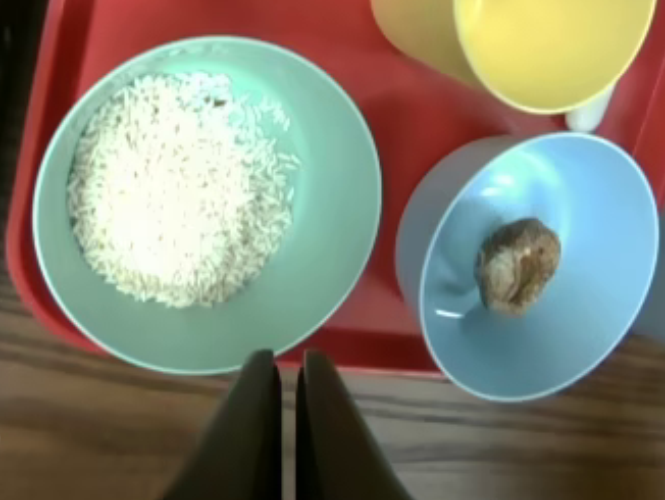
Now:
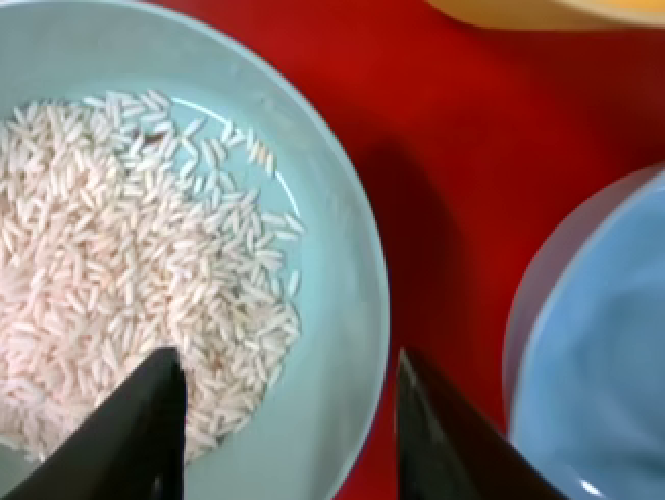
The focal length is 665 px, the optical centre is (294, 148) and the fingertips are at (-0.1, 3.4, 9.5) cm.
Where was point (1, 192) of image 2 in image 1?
[126, 134]
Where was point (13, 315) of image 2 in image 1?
[138, 212]
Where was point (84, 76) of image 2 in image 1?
[186, 63]
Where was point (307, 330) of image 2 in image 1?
[295, 221]
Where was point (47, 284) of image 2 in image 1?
[161, 194]
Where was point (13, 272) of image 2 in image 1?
[138, 186]
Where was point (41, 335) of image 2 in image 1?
[155, 225]
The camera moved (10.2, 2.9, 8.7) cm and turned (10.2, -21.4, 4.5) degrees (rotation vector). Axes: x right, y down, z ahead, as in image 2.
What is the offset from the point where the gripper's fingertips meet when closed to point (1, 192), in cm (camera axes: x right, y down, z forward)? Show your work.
Match in image 1: (126, 134)
Lens distortion: small
With the camera's turn undone = (126, 134) rotated by (-10.2, 21.4, -4.5) degrees = (382, 257)
Parallax in x = 382 - 1 = 381 px
Pixels from centre = 382 - 294 = 88 px
Depth = (focal length * move right - pixels from centre * move ahead) / parallax = (665 * 10.2 - 88 * 8.7) / 381 = (6783 - 765.6) / 381 = 6017.4 / 381 = 15.8 cm
Right of the camera = (x - centre x) * depth / focal length = (1 - 294) * 15.8 / 665 = -7.0 cm
Down from the camera = (y - centre y) * depth / focal length = (192 - 148) * 15.8 / 665 = 1.0 cm
From the fingertips = (right, down, depth) - fingertips = (-7.0, 1.0, 15.8) - (-0.1, 3.4, 9.5) = (-6.9, -2.4, 6.3) cm
Between the fingers? no
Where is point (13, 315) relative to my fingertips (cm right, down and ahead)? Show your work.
Match in image 1: (138, 212)
Lens distortion: small
With the camera's turn undone = (138, 212) rotated by (-10.2, 21.4, -4.5) degrees = (400, 337)
Parallax in x = 400 - 13 = 387 px
Pixels from centre = 400 - 294 = 106 px
Depth = (focal length * move right - pixels from centre * move ahead) / parallax = (665 * 10.2 - 106 * 8.7) / 387 = (6783 - 922.2) / 387 = 5860.8 / 387 = 15.1 cm
Right of the camera = (x - centre x) * depth / focal length = (13 - 294) * 15.1 / 665 = -6.4 cm
Down from the camera = (y - centre y) * depth / focal length = (315 - 148) * 15.1 / 665 = 3.8 cm
From the fingertips = (right, down, depth) - fingertips = (-6.4, 3.8, 15.1) - (-0.1, 3.4, 9.5) = (-6.3, 0.4, 5.6) cm
Between the fingers? no
